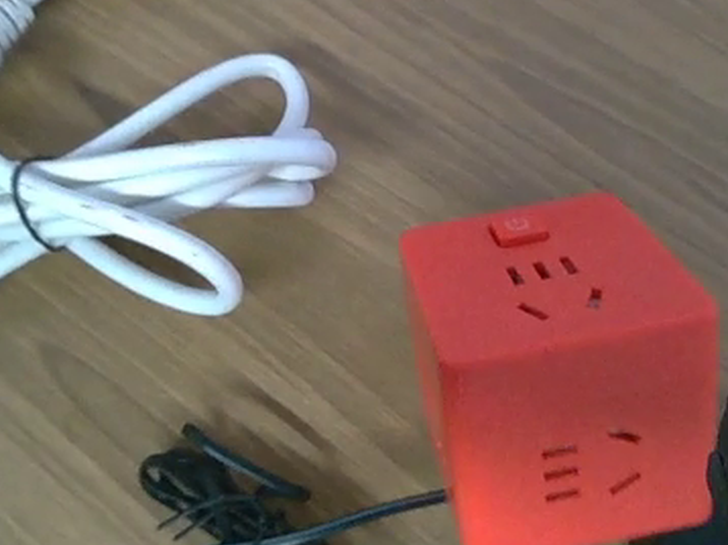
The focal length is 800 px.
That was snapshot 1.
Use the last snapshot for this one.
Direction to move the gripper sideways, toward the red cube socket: right.
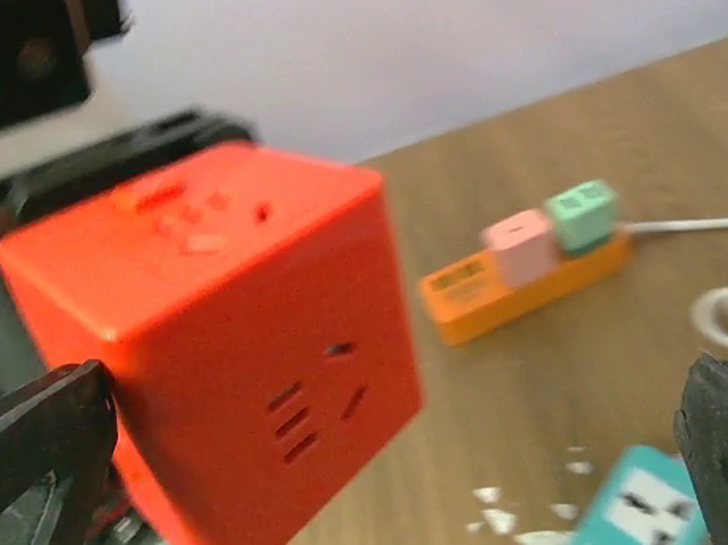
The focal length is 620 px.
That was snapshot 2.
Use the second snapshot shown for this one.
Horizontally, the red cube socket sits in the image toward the left.
